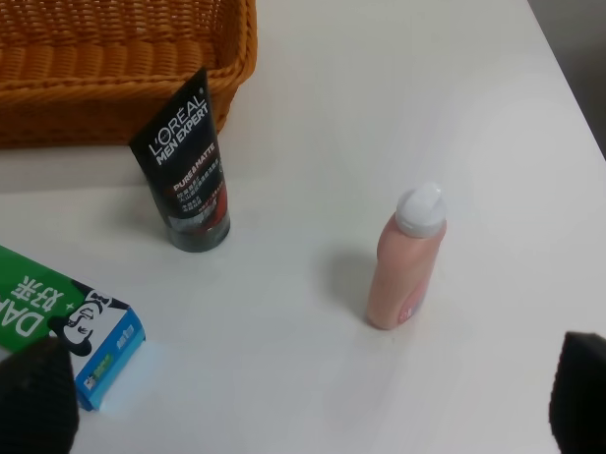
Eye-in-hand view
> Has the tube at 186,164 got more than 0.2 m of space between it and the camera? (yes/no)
Yes.
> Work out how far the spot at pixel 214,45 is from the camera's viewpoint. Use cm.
Close to 56.5 cm.
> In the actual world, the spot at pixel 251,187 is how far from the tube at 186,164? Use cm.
approx 11.0 cm
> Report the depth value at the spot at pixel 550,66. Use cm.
I'd estimate 57.8 cm.
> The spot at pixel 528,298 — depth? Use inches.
16.7 in from the camera.
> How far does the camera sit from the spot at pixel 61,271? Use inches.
Estimated at 17.2 in.
